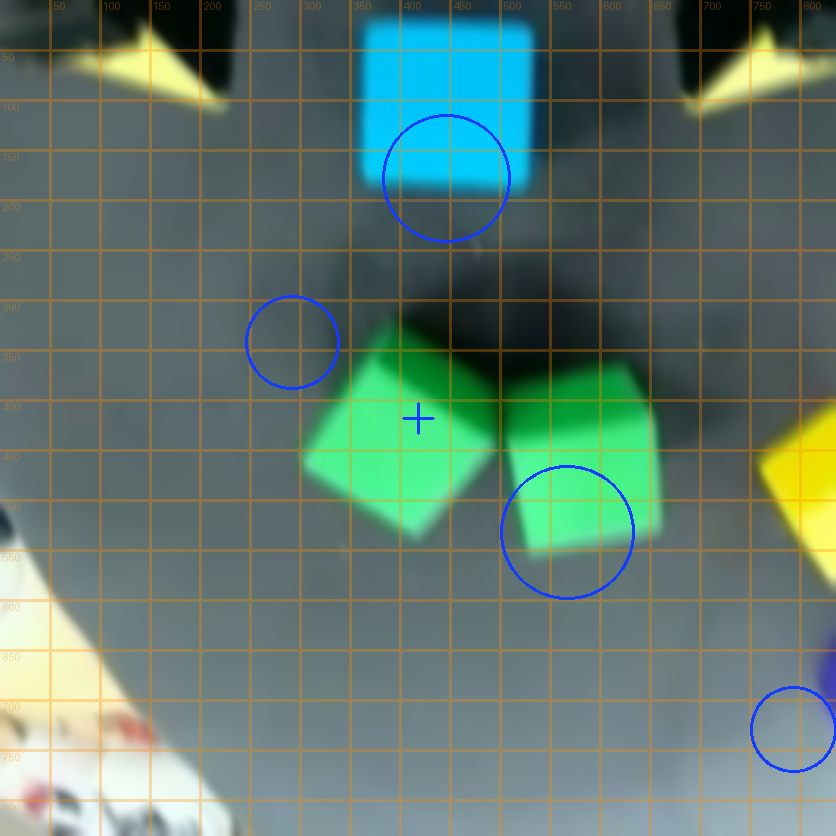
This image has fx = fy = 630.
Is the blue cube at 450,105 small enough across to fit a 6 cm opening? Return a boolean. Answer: True
